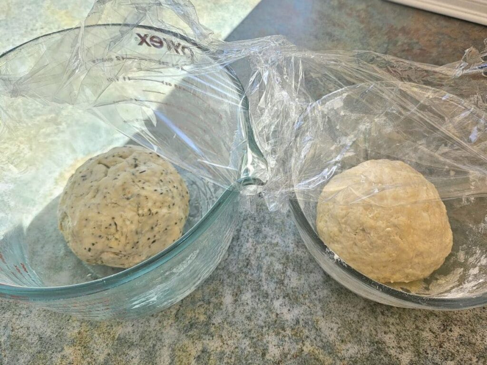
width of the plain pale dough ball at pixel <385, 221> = 4 inches
